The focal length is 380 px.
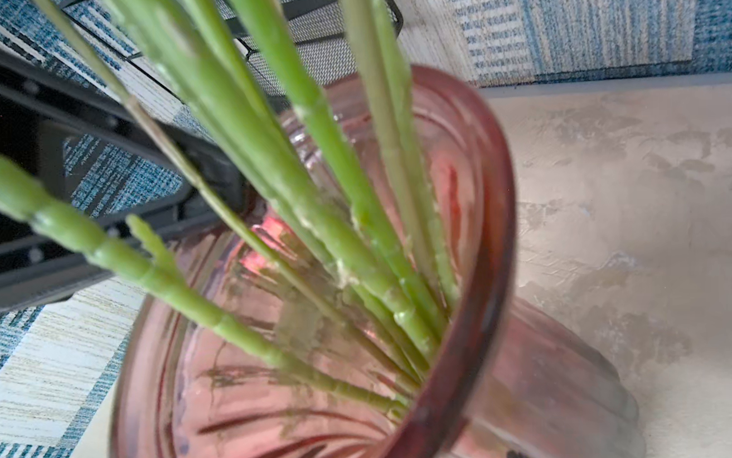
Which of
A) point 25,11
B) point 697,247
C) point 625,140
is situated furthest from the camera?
point 25,11

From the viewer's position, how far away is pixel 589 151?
0.291 meters

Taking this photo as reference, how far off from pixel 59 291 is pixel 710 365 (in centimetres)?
28.5

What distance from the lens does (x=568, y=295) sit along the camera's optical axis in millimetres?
245

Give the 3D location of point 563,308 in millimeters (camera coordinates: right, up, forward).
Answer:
(139, -52, 243)

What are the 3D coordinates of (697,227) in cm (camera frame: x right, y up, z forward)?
(21.4, 0.1, 21.6)

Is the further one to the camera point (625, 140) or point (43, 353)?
point (43, 353)

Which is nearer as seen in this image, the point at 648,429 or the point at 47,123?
the point at 47,123

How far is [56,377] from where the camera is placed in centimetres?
61.7

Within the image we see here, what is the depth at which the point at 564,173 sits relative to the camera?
0.969 feet

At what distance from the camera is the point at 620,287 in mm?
227

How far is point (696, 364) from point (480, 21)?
32.7 centimetres

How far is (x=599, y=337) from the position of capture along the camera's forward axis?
0.220m

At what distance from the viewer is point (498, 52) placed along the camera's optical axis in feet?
1.266

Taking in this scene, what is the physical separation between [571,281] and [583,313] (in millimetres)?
24

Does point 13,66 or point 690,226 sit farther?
point 690,226

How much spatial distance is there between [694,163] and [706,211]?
3.6cm

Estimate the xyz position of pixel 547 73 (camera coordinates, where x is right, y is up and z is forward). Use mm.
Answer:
(183, 143, 369)

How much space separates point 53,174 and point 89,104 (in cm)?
2.3

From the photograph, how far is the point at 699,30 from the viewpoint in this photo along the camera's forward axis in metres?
0.262

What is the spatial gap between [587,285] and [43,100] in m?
0.277

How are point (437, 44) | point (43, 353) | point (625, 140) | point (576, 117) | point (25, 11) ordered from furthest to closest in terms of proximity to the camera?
point (43, 353) > point (25, 11) > point (437, 44) > point (576, 117) > point (625, 140)

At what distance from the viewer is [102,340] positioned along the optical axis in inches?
25.47
